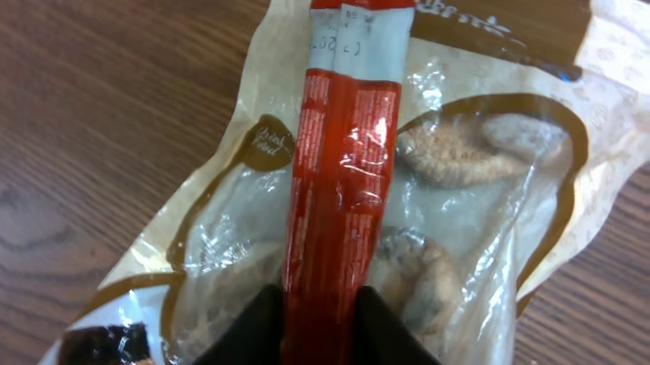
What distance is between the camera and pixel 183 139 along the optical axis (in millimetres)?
144

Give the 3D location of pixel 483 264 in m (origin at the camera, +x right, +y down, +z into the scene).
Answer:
(0.048, 0.025, 0.097)

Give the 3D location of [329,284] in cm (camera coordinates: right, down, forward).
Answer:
(0.2, 2.6, 8.4)

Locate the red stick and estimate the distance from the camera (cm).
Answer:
(345, 152), 8.9 cm

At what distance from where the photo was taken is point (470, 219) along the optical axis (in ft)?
0.332

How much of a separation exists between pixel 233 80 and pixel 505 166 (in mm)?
112

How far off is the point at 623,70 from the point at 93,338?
188mm

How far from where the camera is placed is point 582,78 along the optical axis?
0.324ft

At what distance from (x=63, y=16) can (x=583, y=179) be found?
9.31 inches

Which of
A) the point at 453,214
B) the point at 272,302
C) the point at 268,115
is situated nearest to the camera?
the point at 272,302

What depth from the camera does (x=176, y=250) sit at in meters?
0.110

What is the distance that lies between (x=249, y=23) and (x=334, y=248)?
0.373 feet

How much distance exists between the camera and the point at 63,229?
14.7 centimetres

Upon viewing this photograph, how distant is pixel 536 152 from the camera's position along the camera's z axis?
9.7 cm

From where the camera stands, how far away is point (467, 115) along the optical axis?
9.8cm

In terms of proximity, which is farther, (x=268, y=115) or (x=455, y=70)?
(x=268, y=115)

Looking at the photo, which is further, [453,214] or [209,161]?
[209,161]

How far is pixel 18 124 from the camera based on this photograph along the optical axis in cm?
15.9
